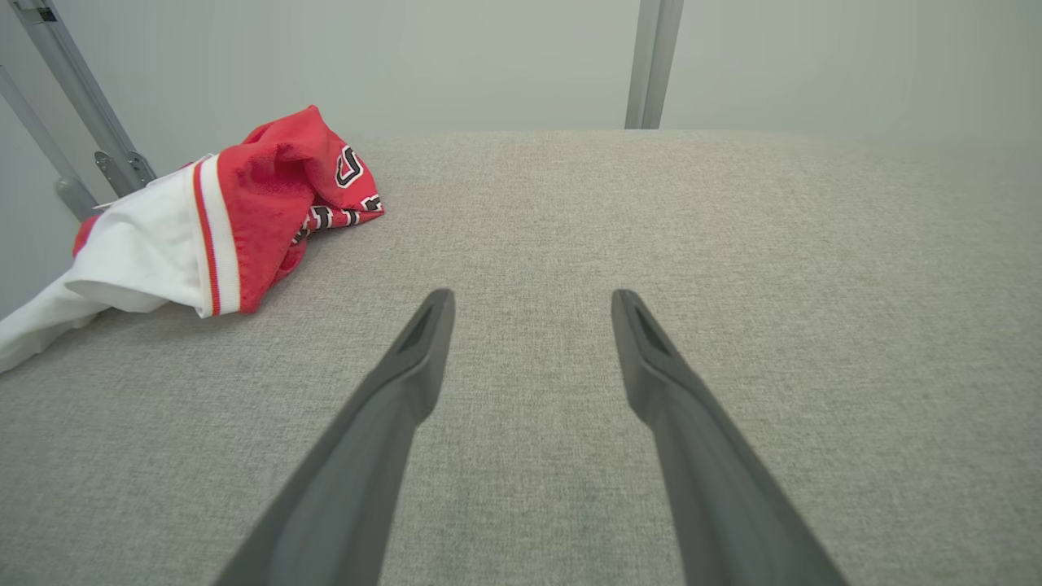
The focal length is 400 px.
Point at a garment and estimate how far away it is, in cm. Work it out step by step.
Location: (193, 245)
Opposite edges: (143, 189), (208, 316)
Span in pixels = sqrt((208 - 143)**2 + (316 - 189)**2) = 143 px
True span ~ 7.1 cm
Depth = focal length * true span / span in pixels = 400 * 7.1 / 143 = 19.9 cm
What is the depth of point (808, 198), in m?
0.289
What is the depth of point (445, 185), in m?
0.320
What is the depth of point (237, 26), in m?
0.632
